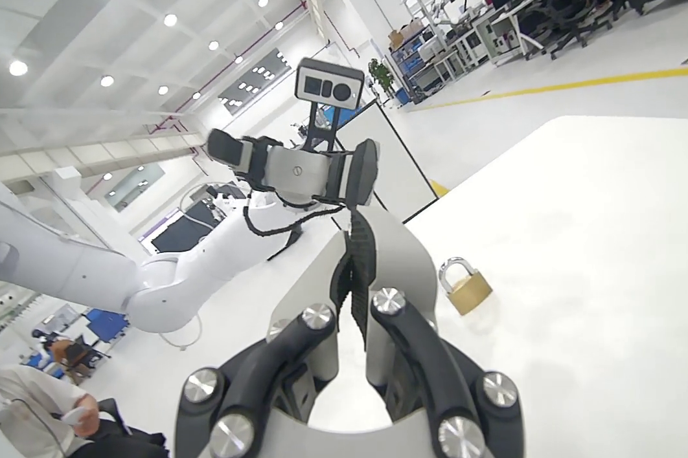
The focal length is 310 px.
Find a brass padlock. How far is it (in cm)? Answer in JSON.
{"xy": [466, 286], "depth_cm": 33.6}
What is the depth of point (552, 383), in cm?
22.5
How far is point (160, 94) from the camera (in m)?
6.003
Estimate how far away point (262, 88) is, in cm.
637.4
